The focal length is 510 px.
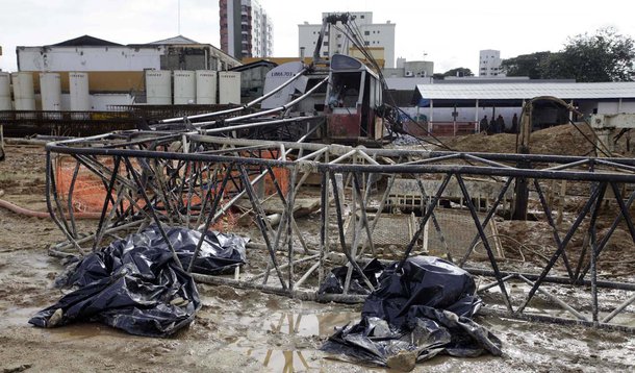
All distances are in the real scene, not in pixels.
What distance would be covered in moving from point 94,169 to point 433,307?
4.41m

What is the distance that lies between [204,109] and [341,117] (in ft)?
40.6

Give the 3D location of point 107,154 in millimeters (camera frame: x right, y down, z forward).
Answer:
(-2296, -347, 5594)

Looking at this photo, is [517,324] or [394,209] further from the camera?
[394,209]

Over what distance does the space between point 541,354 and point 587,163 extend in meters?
2.47

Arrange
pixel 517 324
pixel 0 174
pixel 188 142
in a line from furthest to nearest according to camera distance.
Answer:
1. pixel 0 174
2. pixel 188 142
3. pixel 517 324

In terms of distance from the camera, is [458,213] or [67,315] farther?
[458,213]

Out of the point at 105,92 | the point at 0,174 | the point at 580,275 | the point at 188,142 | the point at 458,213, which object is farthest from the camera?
the point at 105,92

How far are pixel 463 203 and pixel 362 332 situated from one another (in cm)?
658

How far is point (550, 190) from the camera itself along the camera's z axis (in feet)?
31.4

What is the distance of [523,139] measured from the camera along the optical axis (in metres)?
8.49

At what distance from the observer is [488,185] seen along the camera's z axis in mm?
9008

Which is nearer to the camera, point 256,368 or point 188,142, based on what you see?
point 256,368

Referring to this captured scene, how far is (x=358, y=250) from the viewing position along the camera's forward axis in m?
7.04

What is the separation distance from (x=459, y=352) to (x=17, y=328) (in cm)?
372

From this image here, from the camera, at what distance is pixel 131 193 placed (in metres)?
8.85

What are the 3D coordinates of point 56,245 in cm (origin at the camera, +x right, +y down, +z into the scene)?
(-350, 79, 687)

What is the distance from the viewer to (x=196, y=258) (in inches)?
228

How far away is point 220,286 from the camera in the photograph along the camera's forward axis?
5.54 m

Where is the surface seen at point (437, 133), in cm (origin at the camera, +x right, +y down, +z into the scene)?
(760, -332, 3231)

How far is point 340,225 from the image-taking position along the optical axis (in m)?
5.00

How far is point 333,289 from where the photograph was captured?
524 cm

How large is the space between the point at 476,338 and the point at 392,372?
775 mm
